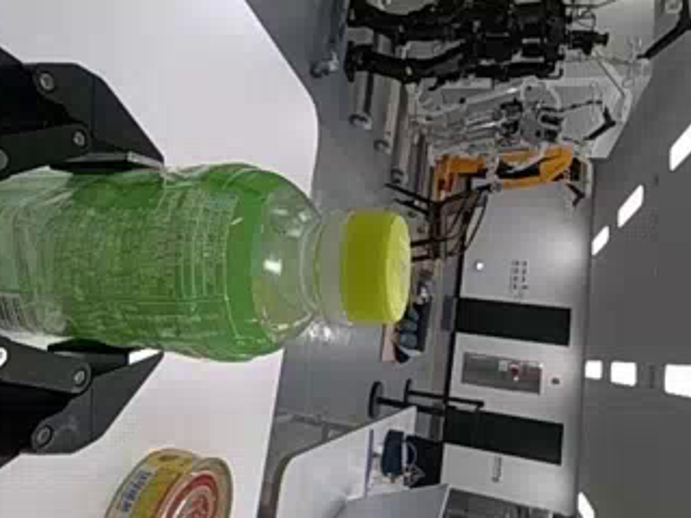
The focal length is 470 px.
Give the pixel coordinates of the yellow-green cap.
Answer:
(376, 266)

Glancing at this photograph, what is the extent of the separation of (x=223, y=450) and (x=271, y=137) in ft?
0.778

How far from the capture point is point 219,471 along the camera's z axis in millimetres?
269

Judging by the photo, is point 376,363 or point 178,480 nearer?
point 178,480

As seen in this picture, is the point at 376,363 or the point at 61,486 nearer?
the point at 61,486

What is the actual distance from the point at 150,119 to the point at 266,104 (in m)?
0.129

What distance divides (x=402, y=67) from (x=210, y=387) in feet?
8.996

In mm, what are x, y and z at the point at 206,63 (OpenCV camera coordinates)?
(-85, -120, 288)

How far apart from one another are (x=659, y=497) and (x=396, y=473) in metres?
4.902

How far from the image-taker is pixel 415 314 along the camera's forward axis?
4.937 m

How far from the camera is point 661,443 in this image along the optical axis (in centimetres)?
471.6

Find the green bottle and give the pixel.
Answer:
(169, 260)

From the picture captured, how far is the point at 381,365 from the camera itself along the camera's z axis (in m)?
4.416

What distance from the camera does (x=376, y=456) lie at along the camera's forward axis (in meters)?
1.259

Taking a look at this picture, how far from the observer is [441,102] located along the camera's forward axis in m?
4.387

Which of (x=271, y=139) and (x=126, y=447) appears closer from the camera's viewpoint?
(x=126, y=447)

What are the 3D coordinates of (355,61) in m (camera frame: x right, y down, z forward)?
(0.061, -1.207, 2.836)

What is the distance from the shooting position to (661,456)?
4677 millimetres

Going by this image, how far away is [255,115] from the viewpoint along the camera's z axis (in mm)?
344
